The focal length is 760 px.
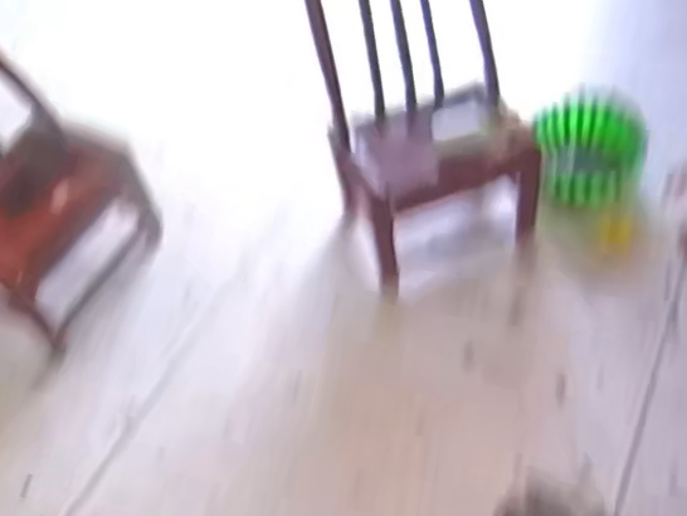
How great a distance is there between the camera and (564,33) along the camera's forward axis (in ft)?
7.572

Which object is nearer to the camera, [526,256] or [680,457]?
[680,457]

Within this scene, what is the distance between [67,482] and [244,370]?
388 mm

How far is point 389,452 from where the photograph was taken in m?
1.442

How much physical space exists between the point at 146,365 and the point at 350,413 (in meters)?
0.439

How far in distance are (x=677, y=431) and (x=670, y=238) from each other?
44.6 centimetres

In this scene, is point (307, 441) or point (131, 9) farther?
point (131, 9)

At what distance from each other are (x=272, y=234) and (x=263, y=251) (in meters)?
0.051

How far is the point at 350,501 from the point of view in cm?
139.2

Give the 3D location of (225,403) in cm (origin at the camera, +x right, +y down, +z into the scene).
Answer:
(-23.6, 29.2, 155.7)

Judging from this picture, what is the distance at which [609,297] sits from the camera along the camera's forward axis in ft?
5.251

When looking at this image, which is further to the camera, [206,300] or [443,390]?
[206,300]

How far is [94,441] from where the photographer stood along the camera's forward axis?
4.988 ft

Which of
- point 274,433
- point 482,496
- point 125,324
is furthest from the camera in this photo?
point 125,324

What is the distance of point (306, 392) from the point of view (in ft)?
5.066

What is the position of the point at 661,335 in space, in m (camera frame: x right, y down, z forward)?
(0.646, 0.158, 1.527)

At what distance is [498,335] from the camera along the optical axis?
1563mm

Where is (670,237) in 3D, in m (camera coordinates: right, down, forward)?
(0.717, -0.045, 1.643)

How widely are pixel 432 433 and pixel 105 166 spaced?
86.1 centimetres

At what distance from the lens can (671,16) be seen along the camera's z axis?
2.080 metres

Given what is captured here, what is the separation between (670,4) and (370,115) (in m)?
1.089

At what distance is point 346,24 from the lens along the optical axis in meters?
1.496

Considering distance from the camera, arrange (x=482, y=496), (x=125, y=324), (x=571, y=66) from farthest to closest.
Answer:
(x=571, y=66), (x=125, y=324), (x=482, y=496)
